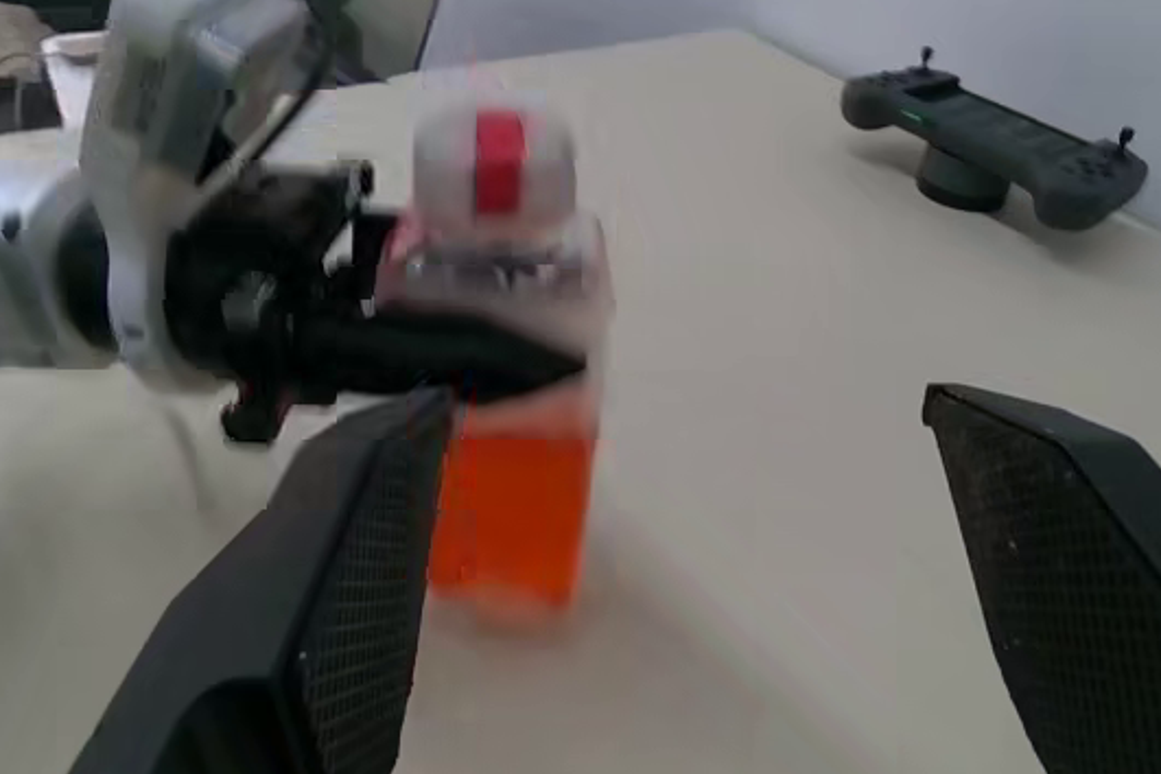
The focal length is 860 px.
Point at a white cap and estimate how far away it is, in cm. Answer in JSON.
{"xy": [493, 160], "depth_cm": 19.7}
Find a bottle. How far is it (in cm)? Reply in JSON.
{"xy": [493, 241], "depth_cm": 21.0}
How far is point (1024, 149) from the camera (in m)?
0.55
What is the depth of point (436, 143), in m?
0.20
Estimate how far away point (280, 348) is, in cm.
21.5
